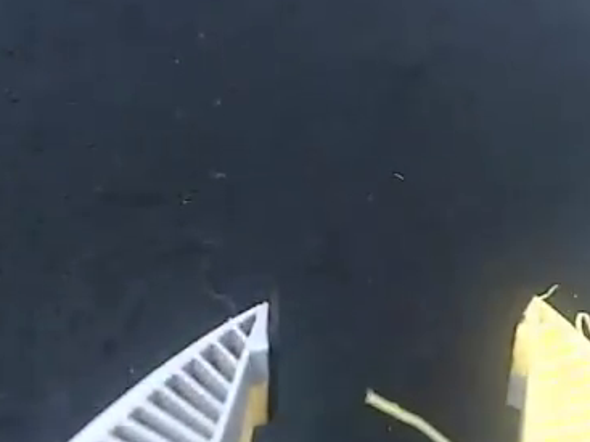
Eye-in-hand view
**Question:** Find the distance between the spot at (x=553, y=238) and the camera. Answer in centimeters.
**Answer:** I'd estimate 25.8 cm.

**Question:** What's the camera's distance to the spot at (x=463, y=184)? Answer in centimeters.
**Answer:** The camera is 27.0 cm from the spot at (x=463, y=184).

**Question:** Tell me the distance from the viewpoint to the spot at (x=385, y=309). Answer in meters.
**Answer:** Approximately 0.230 m.

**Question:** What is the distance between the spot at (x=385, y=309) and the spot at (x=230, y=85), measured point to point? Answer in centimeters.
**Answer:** ~11.3 cm

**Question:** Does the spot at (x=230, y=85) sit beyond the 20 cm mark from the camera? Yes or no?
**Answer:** yes

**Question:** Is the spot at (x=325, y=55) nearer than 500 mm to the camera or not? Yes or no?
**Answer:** yes

